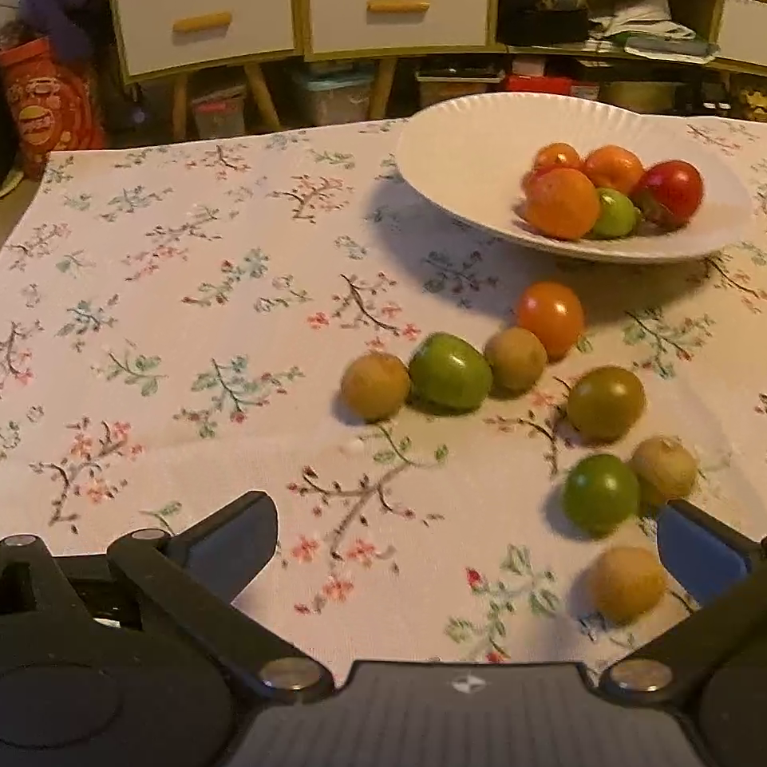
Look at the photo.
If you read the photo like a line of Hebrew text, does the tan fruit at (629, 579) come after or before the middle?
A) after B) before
B
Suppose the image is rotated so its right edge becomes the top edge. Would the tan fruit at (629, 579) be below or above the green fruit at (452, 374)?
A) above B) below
A
